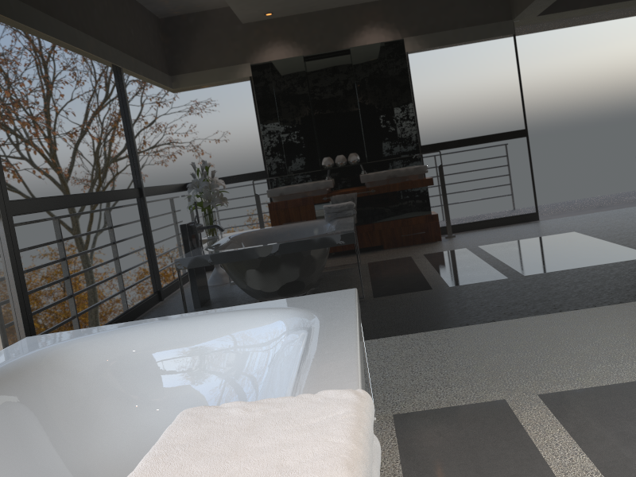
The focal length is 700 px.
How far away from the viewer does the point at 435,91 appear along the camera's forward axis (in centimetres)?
377

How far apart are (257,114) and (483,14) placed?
132 cm

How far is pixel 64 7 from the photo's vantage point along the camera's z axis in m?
3.82

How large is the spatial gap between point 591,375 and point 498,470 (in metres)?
0.89

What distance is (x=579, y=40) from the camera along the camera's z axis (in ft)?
12.2

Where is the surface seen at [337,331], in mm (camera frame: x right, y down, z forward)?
(56, 269, 2032)

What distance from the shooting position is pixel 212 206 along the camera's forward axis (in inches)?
153

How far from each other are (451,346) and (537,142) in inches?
47.1

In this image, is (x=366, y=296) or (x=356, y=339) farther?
(x=366, y=296)

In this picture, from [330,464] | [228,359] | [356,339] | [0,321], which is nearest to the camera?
[330,464]

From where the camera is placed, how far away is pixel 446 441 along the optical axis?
7.83 feet

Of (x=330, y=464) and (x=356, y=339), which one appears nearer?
(x=330, y=464)

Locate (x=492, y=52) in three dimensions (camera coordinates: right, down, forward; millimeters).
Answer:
(928, -991, 3740)

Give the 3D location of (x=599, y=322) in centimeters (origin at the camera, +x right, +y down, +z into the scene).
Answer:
(142, 42, 354)

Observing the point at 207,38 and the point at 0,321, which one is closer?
the point at 207,38

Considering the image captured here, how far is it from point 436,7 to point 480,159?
838mm

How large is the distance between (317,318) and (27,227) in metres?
2.36

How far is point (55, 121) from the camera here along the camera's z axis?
389 centimetres

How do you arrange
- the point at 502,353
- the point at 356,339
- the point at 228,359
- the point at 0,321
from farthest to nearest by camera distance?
the point at 0,321, the point at 502,353, the point at 228,359, the point at 356,339

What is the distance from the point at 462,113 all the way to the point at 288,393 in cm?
255

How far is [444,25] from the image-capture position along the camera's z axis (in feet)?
12.3

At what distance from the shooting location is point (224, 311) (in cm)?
267

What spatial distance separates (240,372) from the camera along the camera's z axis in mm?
2506
